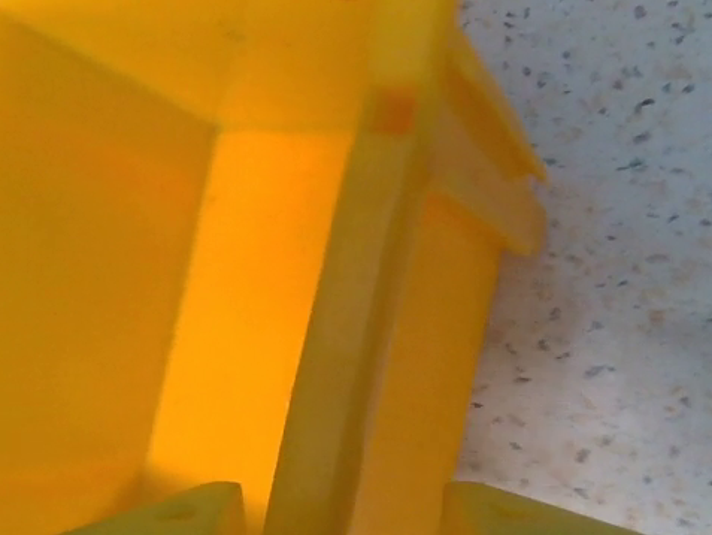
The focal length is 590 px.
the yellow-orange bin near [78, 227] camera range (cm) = 15.6
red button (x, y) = not visible
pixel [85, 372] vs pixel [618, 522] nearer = pixel [618, 522]
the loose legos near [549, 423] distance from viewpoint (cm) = not in view
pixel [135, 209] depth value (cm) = 17.0
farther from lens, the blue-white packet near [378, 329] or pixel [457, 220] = not in the image
